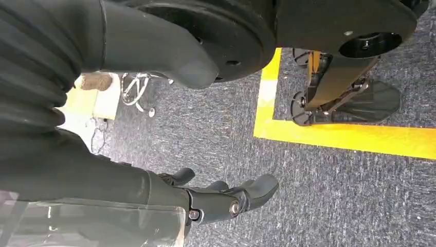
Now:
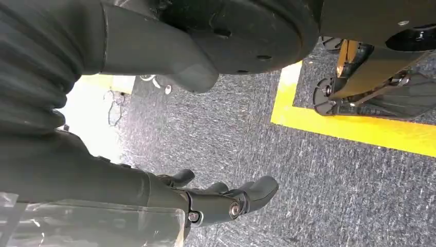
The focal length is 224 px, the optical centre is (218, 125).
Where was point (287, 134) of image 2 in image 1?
[270, 146]
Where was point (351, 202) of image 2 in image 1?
[336, 207]
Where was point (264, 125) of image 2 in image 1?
[247, 139]
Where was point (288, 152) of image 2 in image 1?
[272, 163]
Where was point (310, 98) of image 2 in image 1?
[288, 110]
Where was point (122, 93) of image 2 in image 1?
[104, 120]
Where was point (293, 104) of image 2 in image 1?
[273, 118]
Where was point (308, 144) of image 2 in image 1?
[291, 155]
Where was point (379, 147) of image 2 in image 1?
[354, 151]
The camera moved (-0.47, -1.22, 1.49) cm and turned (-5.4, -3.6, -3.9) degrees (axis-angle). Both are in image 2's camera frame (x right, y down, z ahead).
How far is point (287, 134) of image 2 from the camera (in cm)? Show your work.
Match in image 1: (270, 146)
Lens distortion: small
With the camera's turn undone = (270, 146) rotated by (5.4, 3.6, 3.9) degrees = (284, 129)
Shift in y = 129 − 134 = -5 px, too small to triangulate
Depth by eye ≈ 61.5 cm
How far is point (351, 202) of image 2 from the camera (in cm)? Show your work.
Match in image 1: (336, 207)
Lens distortion: small
With the camera's turn undone = (336, 207) rotated by (5.4, 3.6, 3.9) degrees = (345, 194)
Shift in y = 194 − 202 = -8 px, too small to triangulate
Depth by eye ≈ 48.3 cm
